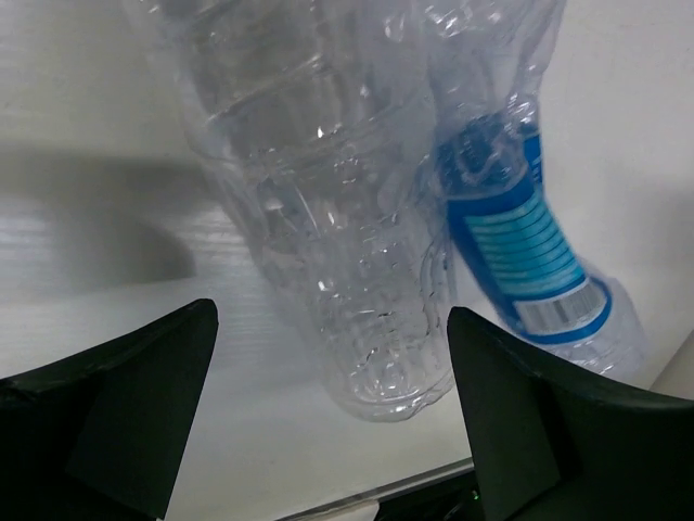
As for pixel (306,122) and pixel (608,22), the farther away is pixel (608,22).
The photo places pixel (283,33) at a depth of 131mm.
The actual distance between pixel (46,73) and pixel (45,119) is close to 12mm.
Pixel (306,122) and pixel (218,189) sit about 38mm from each other.
In this image, the depth of pixel (45,119) is roughly 114mm.
Looking through the camera, pixel (46,73) is about 110mm away.
In camera coordinates, pixel (61,294) has a depth of 140mm.
